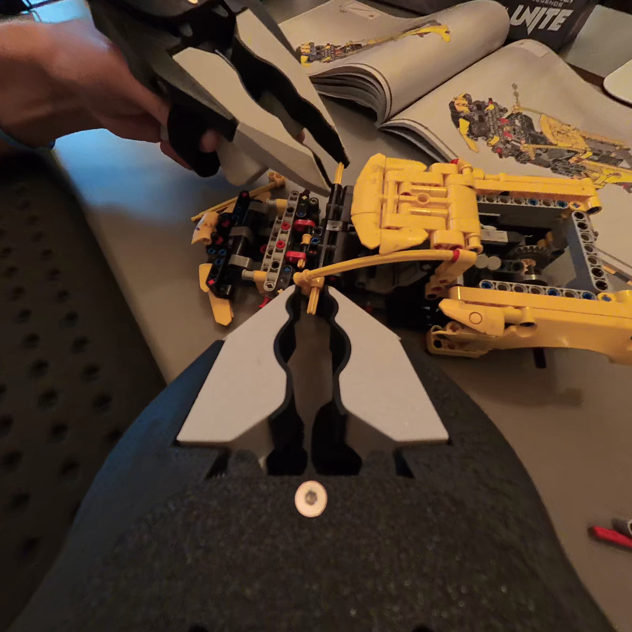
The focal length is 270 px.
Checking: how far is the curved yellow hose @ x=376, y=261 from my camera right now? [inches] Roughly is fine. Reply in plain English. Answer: Relative to the camera, the curved yellow hose @ x=376, y=261 sits at a depth of 5 in.
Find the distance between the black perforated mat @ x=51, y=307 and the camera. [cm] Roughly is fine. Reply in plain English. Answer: The distance from the camera to the black perforated mat @ x=51, y=307 is 17 cm.
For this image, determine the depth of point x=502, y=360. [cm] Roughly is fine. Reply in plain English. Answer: Measured from the camera, point x=502, y=360 is 17 cm away.
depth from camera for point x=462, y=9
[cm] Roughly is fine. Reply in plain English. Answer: The z-distance from the camera to point x=462, y=9 is 28 cm.
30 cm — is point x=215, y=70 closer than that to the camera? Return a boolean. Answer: true
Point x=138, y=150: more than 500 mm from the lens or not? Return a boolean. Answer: false
